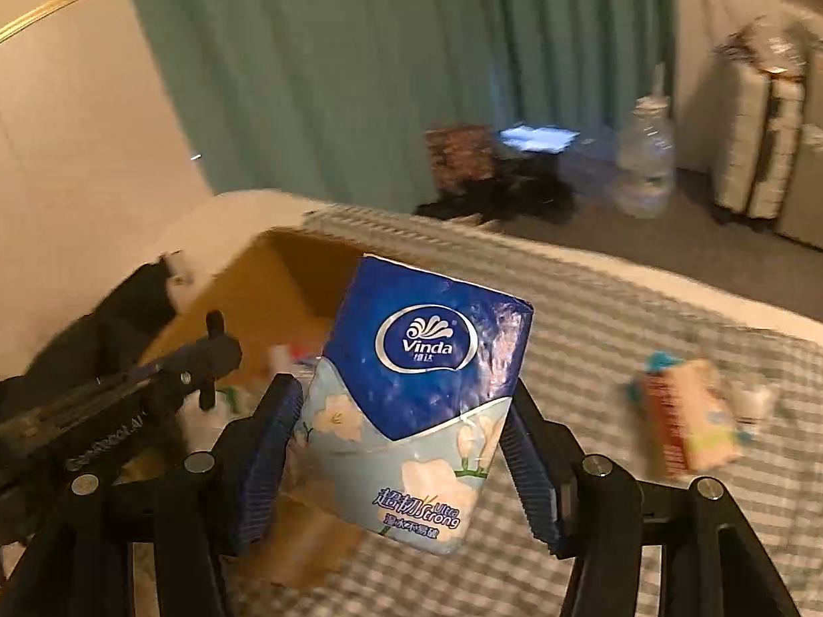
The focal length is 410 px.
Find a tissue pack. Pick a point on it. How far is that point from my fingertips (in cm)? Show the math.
Where the fingertips would meet: at (402, 389), depth ≈ 12.9 cm
Tissue pack: at (415, 378), depth ≈ 10.0 cm
Forward = object depth − fingertip depth = 10.0 − 12.9 = -2.9 cm
Right of the fingertips ≈ 0.3 cm
Down from the fingertips ≈ -1.1 cm
Straight-line distance = √(forward² + right² + down²) = √((-2.9)² + 0.3² + (-1.1)²) = 3.1 cm
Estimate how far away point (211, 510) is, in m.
0.061
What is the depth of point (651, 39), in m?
1.335
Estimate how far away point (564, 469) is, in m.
0.072
